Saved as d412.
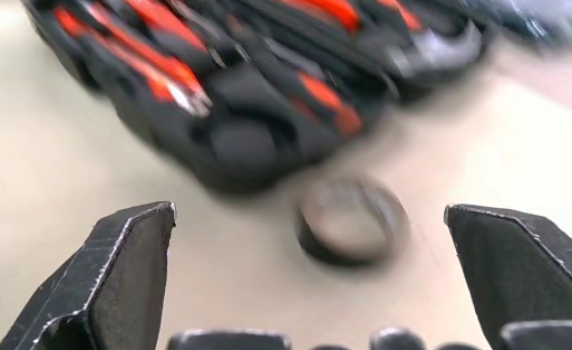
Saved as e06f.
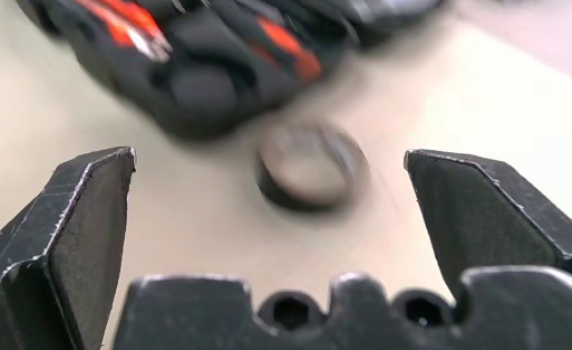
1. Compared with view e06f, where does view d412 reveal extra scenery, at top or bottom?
Top.
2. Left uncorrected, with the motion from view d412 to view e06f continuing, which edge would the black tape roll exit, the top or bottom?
Top.
